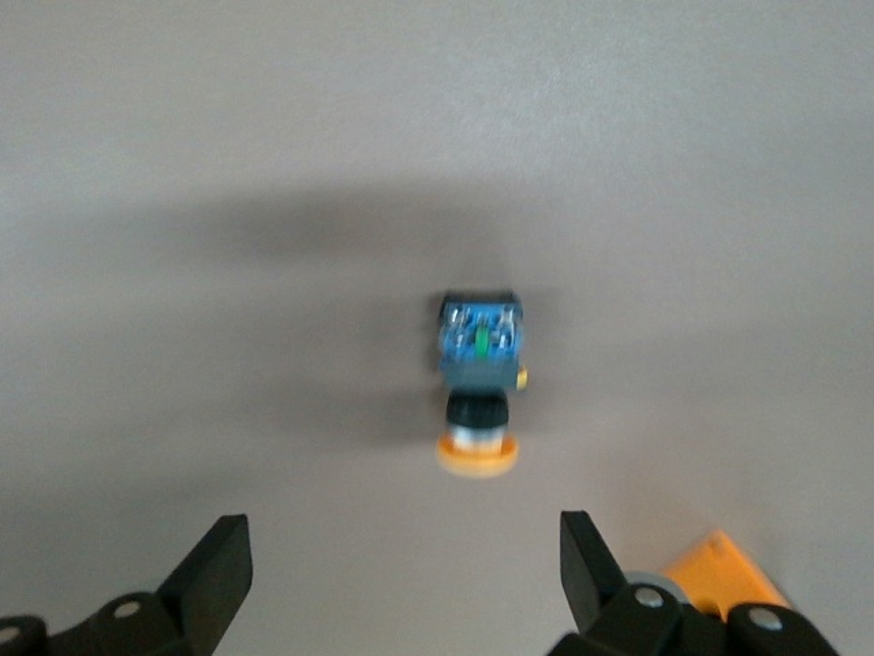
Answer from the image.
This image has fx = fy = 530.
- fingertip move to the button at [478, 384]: right: 0.028 m, up: 0.028 m, forward: 0.070 m
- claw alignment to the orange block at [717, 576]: right: 0.153 m, down: 0.077 m
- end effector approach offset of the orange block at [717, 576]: 0.093 m
